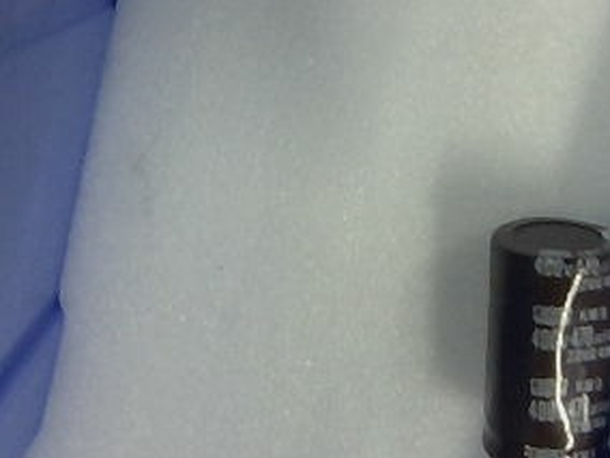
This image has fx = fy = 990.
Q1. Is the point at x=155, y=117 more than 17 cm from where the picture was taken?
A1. yes

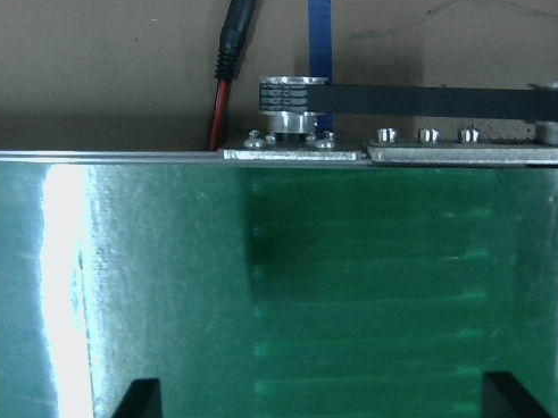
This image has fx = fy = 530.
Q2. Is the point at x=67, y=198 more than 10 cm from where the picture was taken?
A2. yes

